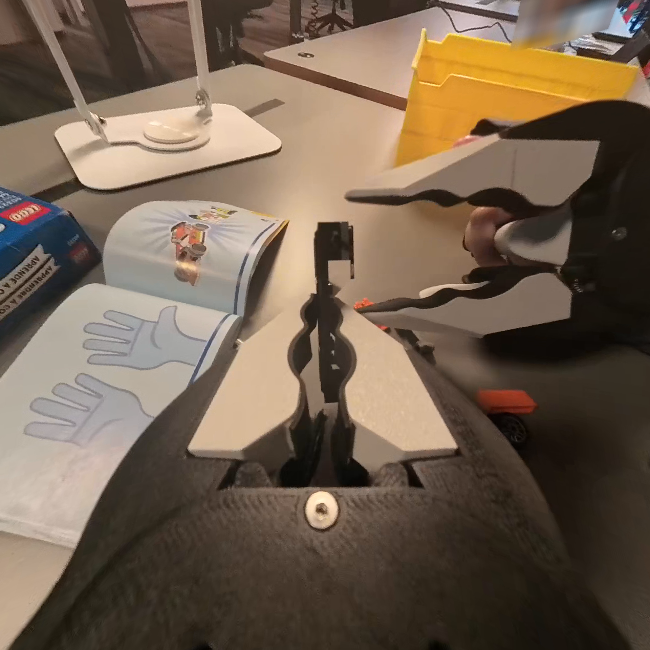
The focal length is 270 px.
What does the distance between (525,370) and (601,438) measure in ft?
0.181

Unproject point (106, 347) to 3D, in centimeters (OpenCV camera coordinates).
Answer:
(-12.7, 1.3, 15.9)

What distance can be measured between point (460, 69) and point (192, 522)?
557 mm

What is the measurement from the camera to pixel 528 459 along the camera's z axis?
0.162 metres

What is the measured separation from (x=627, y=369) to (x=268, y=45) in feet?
13.338

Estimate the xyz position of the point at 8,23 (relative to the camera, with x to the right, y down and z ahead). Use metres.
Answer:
(-2.740, -2.606, 2.360)

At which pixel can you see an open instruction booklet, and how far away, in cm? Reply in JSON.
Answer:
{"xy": [176, 263], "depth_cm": 19.0}

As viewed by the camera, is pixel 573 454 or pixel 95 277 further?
pixel 95 277

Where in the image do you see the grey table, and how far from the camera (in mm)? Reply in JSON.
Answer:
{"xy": [316, 141], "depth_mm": 377}

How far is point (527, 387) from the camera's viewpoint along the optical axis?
189mm

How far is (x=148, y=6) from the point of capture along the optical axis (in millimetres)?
3520

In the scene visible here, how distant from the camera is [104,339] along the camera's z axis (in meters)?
0.161

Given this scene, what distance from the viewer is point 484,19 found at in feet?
3.567

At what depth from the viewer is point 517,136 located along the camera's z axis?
109 mm

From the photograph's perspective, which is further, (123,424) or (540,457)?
(540,457)

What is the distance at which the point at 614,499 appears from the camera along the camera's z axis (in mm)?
154

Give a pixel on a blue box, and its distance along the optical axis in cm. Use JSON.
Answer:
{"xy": [34, 238], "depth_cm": 17.0}

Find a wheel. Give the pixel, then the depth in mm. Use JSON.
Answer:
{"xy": [516, 429], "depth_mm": 161}

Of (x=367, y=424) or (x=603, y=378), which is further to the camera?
(x=603, y=378)

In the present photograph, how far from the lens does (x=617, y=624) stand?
0.124m

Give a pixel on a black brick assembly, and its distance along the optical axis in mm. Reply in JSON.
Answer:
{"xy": [333, 245], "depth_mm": 116}

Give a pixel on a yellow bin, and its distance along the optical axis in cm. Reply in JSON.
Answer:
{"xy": [493, 105], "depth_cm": 25.5}

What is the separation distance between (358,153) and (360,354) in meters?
0.365
